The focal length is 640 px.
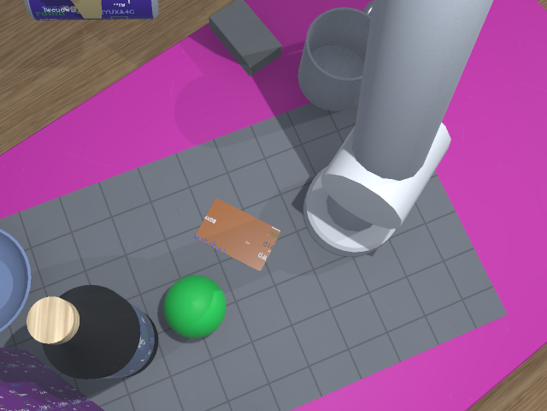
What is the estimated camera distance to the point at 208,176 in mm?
753

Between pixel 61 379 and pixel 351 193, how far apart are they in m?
0.370

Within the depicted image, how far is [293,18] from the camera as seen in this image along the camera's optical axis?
2.675ft

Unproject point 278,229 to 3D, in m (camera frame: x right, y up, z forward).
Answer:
(0.005, -0.028, 0.741)

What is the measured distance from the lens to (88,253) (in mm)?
720

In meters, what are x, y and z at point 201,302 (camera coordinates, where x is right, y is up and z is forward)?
(-0.074, -0.099, 0.650)

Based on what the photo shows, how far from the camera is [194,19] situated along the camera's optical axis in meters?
1.630

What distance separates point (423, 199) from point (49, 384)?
1.509 feet

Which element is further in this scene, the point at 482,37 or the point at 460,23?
the point at 482,37

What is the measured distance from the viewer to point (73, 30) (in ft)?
5.247

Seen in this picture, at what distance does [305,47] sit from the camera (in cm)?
71.7

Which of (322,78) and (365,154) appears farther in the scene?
(322,78)

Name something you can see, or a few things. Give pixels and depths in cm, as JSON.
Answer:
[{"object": "ball", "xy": [195, 306], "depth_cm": 64.8}, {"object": "card", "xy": [238, 234], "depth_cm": 73.7}, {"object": "bottle", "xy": [93, 333], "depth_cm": 46.9}]

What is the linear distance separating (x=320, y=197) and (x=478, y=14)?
401 mm

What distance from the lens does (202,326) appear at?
2.144 ft

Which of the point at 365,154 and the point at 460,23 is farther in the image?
the point at 365,154

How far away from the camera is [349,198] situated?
0.575 metres

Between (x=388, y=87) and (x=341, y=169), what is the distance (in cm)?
14.9
